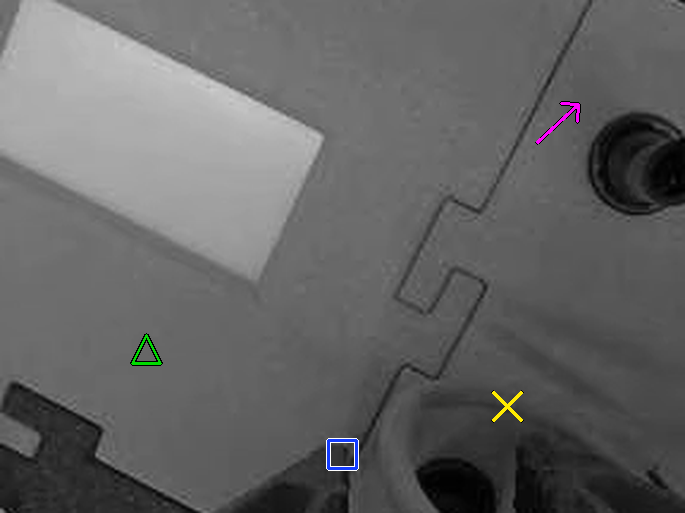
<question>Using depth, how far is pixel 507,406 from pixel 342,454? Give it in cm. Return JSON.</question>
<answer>{"answer_cm": 2.9}</answer>
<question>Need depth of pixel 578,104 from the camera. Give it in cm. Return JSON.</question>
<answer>{"answer_cm": 13.9}</answer>
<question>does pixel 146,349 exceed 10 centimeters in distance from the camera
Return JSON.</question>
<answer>{"answer": true}</answer>
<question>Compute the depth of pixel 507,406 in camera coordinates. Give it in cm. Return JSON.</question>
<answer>{"answer_cm": 14.6}</answer>
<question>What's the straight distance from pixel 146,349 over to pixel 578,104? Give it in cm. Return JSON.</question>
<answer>{"answer_cm": 7.4}</answer>
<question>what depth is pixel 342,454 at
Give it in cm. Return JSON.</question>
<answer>{"answer_cm": 13.1}</answer>
